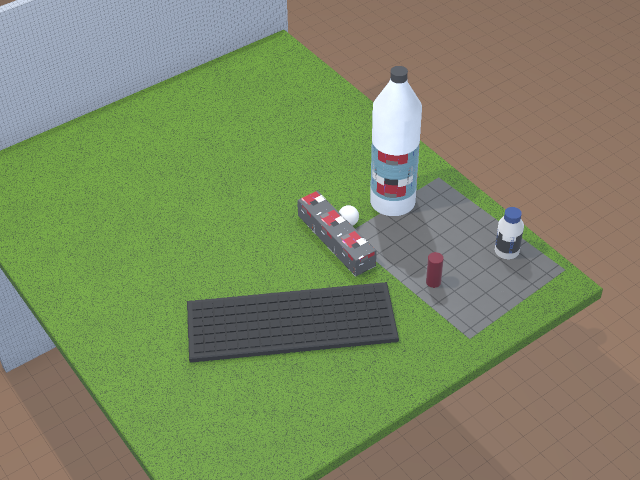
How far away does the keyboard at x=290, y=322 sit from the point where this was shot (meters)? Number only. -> 1.8
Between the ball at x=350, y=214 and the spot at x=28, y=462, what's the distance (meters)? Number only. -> 1.0
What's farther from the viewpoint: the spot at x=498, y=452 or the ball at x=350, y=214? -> spot at x=498, y=452
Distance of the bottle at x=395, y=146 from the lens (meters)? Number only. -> 1.9
